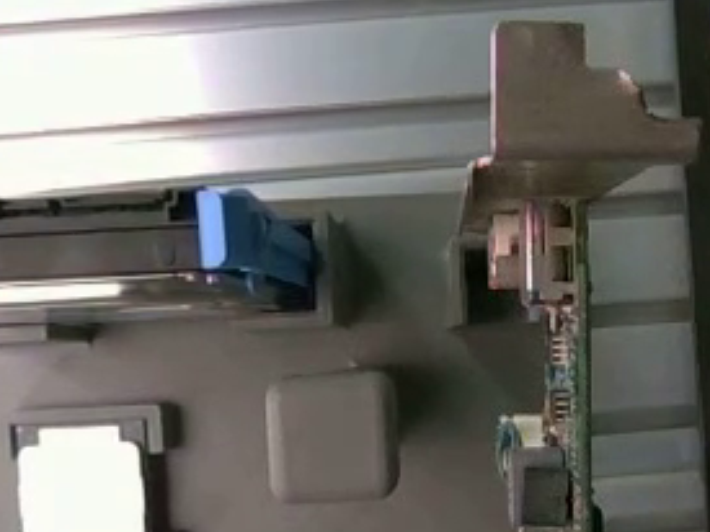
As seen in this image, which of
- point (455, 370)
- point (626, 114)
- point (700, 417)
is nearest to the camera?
point (626, 114)

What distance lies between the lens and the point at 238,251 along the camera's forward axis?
0.730 ft

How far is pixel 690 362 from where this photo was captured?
36.2cm

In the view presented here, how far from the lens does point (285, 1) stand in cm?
38.9

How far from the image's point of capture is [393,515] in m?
0.367

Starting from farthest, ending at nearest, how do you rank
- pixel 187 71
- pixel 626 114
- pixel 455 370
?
pixel 187 71 > pixel 455 370 > pixel 626 114

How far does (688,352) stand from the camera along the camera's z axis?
1.190 feet

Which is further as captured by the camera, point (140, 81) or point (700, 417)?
point (140, 81)

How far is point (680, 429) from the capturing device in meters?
0.361

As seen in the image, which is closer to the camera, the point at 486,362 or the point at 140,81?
the point at 486,362

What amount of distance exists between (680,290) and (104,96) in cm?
22.3

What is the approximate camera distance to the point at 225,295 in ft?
0.834

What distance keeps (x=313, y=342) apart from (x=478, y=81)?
11.3 cm

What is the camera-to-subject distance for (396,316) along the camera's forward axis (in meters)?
0.372

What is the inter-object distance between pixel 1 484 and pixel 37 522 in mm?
25

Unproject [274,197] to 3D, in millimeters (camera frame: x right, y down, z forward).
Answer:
(-28, -24, 385)

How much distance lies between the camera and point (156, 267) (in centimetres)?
22.8

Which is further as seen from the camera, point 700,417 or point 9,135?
point 9,135

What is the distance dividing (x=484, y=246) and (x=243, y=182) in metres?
0.101

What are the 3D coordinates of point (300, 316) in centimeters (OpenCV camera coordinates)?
(-1.7, 1.7, 33.5)

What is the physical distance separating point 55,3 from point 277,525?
0.683 ft

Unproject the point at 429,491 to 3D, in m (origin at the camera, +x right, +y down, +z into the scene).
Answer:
(0.028, 0.083, 0.366)
